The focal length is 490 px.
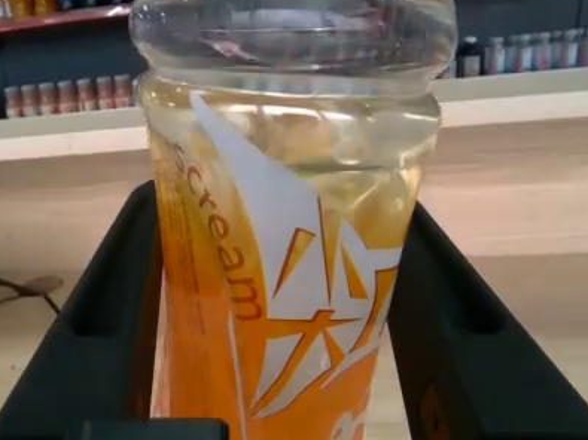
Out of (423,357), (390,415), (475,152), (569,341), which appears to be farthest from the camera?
(475,152)

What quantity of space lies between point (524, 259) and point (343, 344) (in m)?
0.466

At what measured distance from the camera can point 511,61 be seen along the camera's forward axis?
1.661 meters

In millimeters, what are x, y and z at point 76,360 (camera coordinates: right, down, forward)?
(-32, 21, 69)

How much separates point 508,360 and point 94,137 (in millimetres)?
367

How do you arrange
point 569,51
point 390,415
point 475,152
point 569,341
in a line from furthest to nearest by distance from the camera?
point 569,51 > point 475,152 > point 569,341 > point 390,415

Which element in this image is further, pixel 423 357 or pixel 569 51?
pixel 569 51

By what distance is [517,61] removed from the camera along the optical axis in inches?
65.36

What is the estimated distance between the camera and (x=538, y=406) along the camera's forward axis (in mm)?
72

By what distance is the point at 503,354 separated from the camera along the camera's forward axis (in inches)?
3.15

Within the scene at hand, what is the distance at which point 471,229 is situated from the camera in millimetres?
502

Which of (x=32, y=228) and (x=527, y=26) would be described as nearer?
(x=32, y=228)

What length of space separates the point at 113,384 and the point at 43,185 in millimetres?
520

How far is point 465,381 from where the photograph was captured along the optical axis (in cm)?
7.5

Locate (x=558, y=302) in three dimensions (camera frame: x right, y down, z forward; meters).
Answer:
(0.221, 0.070, 0.443)

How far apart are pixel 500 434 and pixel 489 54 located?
1.799m

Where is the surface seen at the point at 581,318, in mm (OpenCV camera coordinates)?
(227, 79, 422)

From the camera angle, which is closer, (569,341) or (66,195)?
(569,341)

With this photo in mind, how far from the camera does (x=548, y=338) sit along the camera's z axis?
1.312ft

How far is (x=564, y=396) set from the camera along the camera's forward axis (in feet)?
0.244

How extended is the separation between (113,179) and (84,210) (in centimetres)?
5.6

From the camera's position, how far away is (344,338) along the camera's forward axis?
0.095 metres
